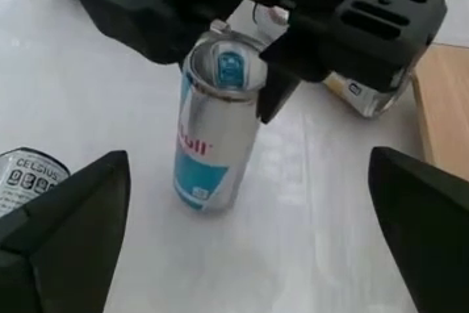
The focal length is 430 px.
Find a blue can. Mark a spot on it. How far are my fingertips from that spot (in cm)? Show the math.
Where the fingertips would meet: at (249, 173), depth ≈ 10.9 cm
Blue can: at (214, 133), depth ≈ 25.0 cm
Ahead = object depth − fingertip depth = 25.0 − 10.9 = 14.1 cm
Right of the fingertips ≈ -0.7 cm
Down from the fingertips ≈ 0.1 cm
Straight-line distance = √(ahead² + right² + down²) = √(14.1² + (-0.7)² + 0.1²) = 14.1 cm
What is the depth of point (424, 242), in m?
0.083
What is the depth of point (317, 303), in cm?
28.7
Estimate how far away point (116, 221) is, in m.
0.094
